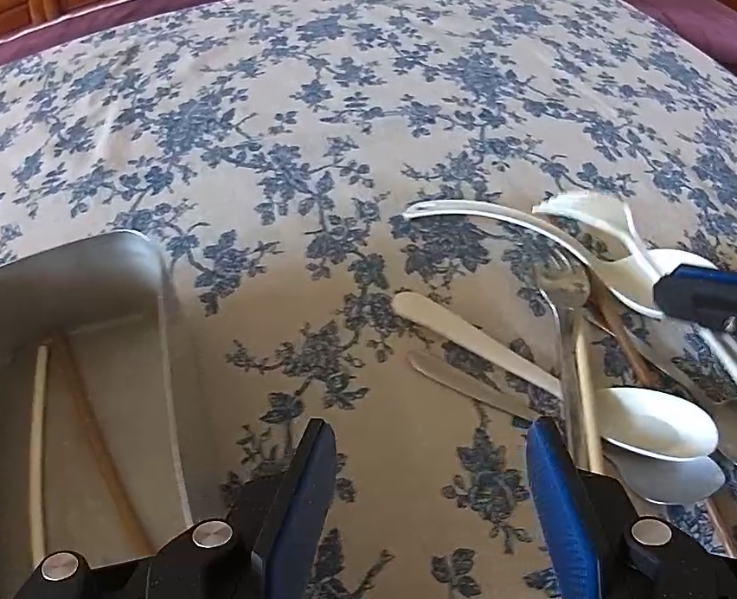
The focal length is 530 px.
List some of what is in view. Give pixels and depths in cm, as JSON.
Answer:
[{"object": "steel tray", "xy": [3, 308], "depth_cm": 21.1}]

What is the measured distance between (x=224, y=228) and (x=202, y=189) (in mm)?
43

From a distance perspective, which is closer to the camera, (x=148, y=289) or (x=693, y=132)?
(x=148, y=289)

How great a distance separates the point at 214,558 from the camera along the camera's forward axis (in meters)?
0.071

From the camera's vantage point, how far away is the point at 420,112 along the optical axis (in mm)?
358

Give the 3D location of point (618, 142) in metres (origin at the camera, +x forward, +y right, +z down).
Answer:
(0.345, 0.179, -0.116)

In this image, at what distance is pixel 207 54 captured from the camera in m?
0.445

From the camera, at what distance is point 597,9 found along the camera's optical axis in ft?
1.799

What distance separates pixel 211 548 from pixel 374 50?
0.448 m

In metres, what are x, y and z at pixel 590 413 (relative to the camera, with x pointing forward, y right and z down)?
(0.201, 0.090, 0.047)

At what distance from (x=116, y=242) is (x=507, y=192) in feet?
0.712

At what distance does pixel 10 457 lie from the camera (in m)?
0.199

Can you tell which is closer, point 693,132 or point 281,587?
point 281,587

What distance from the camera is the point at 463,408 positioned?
0.710 feet

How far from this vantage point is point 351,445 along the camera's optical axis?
20.7cm

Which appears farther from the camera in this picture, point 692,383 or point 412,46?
point 412,46

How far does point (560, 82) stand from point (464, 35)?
0.117 meters

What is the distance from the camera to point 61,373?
0.227 meters
